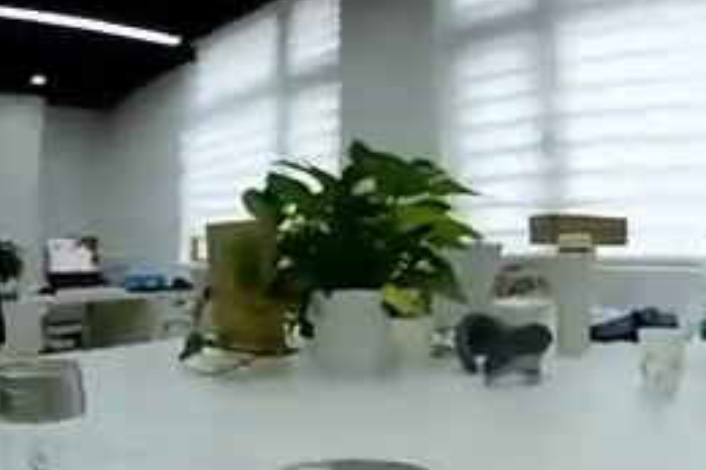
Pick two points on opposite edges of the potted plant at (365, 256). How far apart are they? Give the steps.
Real span ≈ 33.5 cm
Edge pixels: (267, 283), (472, 228)
Apparent span = √((472 - 267)² + (283 - 228)²) = 212 px
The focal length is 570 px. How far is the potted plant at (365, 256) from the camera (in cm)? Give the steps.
Distance = focal length · real span / apparent span = 570 · 33.5 / 212 = 90.1 cm
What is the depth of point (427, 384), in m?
0.804
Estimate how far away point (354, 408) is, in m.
0.679
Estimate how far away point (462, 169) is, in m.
2.615
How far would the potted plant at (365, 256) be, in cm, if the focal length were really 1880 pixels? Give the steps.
Distance = focal length · real span / apparent span = 1880 · 33.5 / 212 = 297.1 cm
